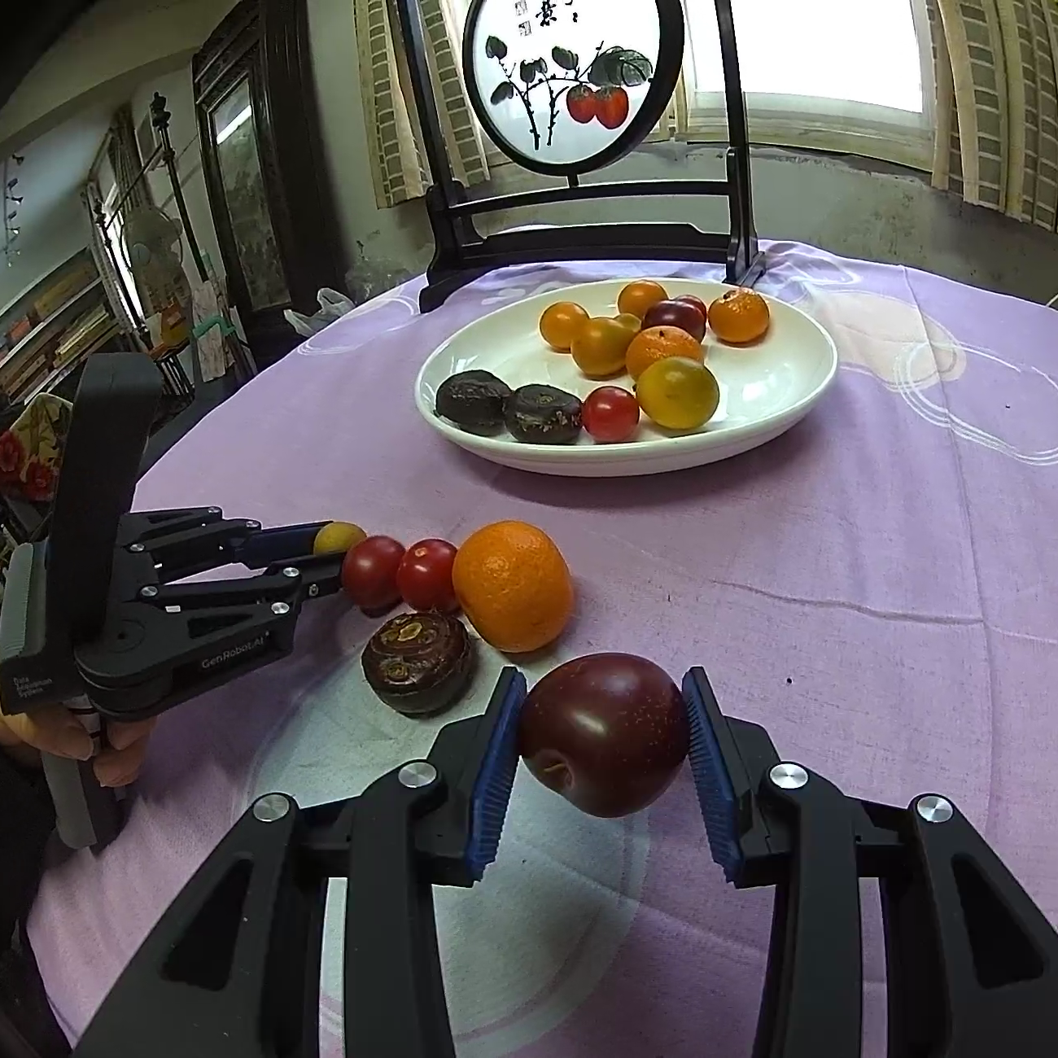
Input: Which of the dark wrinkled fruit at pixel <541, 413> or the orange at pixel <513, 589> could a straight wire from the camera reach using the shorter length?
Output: the orange
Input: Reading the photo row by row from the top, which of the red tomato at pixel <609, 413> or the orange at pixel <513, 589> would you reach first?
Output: the red tomato
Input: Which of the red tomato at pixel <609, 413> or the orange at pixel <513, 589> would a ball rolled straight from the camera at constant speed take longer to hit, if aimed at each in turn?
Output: the red tomato
